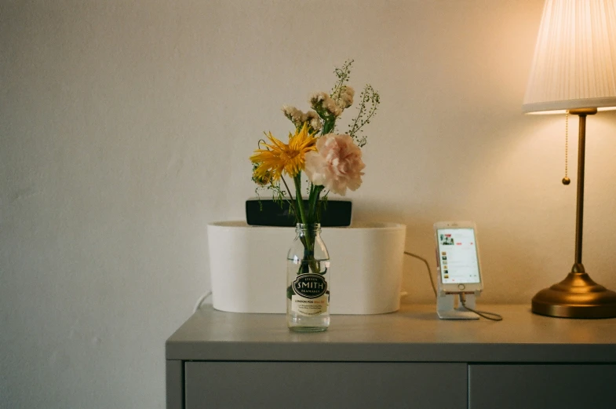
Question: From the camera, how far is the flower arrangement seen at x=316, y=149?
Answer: 1.40 metres

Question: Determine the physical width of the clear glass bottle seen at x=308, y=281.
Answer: 0.07 metres

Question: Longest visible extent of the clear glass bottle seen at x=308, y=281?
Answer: 0.16 metres

